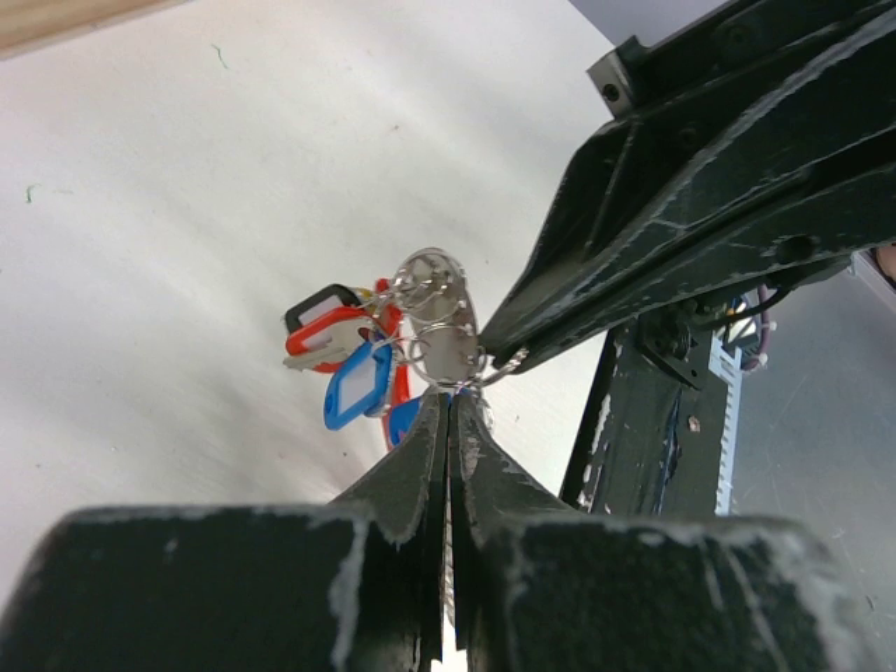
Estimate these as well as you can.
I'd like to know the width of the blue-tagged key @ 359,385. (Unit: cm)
1.7 cm.
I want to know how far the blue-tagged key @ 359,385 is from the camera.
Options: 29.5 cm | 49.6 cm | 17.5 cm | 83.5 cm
17.5 cm
